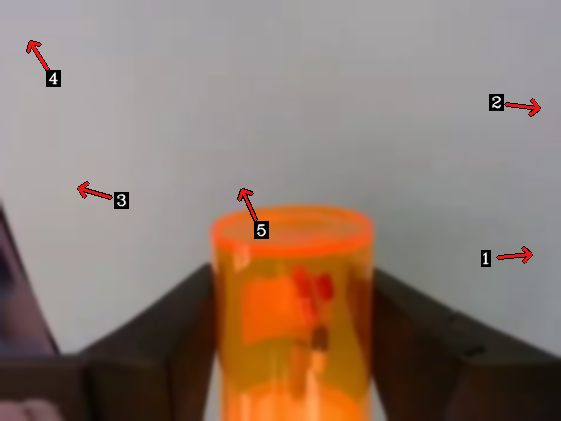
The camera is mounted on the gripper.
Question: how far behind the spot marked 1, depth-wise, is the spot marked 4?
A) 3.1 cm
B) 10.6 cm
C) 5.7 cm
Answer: A) 3.1 cm

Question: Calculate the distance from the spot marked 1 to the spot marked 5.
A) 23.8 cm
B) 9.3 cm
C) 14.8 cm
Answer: B) 9.3 cm

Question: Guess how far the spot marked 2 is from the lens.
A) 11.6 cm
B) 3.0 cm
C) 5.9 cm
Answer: A) 11.6 cm

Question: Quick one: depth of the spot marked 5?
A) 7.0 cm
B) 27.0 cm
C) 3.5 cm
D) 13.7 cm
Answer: D) 13.7 cm

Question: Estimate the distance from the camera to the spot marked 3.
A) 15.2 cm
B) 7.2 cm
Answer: A) 15.2 cm

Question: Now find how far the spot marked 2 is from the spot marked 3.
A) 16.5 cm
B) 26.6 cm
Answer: A) 16.5 cm

